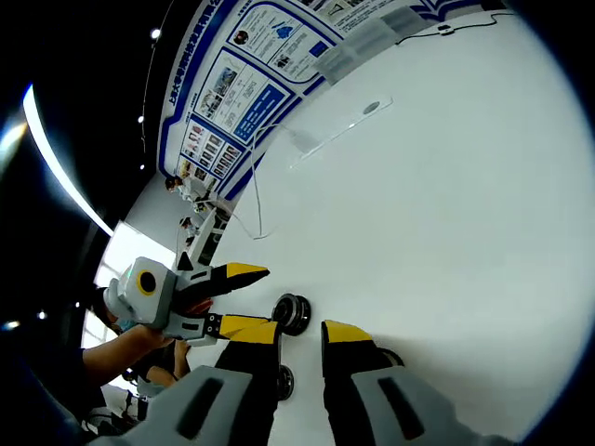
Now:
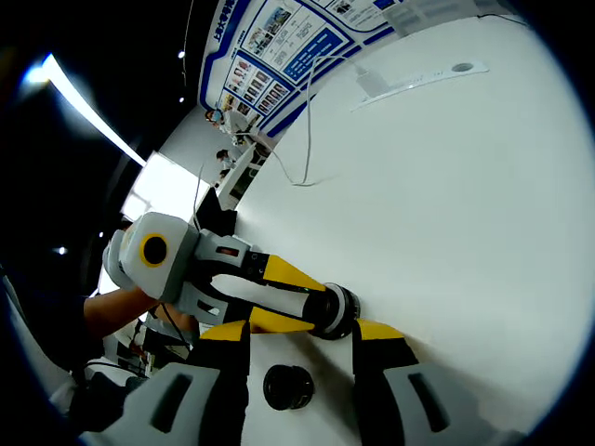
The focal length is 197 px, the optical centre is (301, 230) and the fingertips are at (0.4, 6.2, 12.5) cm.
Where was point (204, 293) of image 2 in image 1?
[186, 317]
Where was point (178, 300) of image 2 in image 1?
[166, 326]
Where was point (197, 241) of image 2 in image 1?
[175, 279]
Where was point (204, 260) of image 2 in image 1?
[183, 290]
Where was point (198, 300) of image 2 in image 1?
[182, 323]
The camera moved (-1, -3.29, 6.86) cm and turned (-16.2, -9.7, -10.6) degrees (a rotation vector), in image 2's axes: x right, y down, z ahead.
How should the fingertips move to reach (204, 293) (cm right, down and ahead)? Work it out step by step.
In image 1: (186, 317)
Lens distortion: too large to triangulate
Estimated depth: about 14.3 cm
Right of the camera: about -7.9 cm
Down from the camera: about 5.2 cm
Offset = (right, down, depth) - fingertips = (-7.9, 5.2, 14.3) - (0.4, 6.2, 12.5) = (-8.3, -1.0, 1.8) cm
Would closing now pinch that exact spot? no
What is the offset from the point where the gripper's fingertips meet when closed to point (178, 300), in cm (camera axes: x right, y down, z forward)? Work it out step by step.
In image 1: (166, 326)
Lens distortion: too large to triangulate
Estimated depth: about 14.2 cm
Right of the camera: about -10.9 cm
Down from the camera: about 6.2 cm
Offset = (right, down, depth) - fingertips = (-10.9, 6.2, 14.2) - (0.4, 6.2, 12.5) = (-11.3, 0.0, 1.7) cm
Would closing now pinch that exact spot? no
